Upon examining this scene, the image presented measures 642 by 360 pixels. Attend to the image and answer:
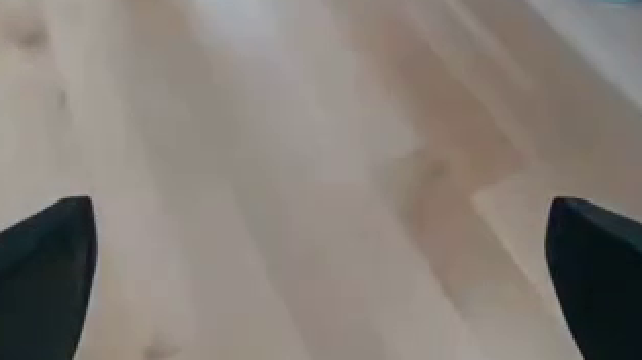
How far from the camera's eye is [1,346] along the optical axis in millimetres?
73

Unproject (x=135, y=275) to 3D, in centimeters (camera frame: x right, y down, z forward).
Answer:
(-12.8, 6.5, 45.8)

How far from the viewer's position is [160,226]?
1.563 feet

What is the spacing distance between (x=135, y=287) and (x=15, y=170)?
15.9 cm

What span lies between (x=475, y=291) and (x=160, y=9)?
37.2cm

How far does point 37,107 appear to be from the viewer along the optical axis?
21.82 inches

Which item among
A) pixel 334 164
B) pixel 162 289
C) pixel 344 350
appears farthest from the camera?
pixel 334 164

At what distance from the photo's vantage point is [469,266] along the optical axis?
0.432m

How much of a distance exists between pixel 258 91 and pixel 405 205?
0.506 ft

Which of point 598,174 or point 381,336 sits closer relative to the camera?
point 381,336

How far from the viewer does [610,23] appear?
32.9 centimetres

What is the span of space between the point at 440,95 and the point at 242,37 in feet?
0.579

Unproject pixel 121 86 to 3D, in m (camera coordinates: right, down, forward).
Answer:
(-0.170, -0.079, 0.552)

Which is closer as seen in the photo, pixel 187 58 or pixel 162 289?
pixel 162 289

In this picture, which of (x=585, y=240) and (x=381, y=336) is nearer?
(x=585, y=240)

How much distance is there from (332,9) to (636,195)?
0.274 meters

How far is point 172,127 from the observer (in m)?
0.521

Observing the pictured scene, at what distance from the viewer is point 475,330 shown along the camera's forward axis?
41.1 cm

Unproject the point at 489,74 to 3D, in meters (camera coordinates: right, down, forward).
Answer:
(0.124, -0.079, 0.504)

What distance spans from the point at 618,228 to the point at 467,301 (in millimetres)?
332

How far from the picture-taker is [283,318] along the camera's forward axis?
42.9cm

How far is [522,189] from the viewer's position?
45.3 cm

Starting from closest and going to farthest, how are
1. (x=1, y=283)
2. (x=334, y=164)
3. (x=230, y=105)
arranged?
(x=1, y=283) < (x=334, y=164) < (x=230, y=105)
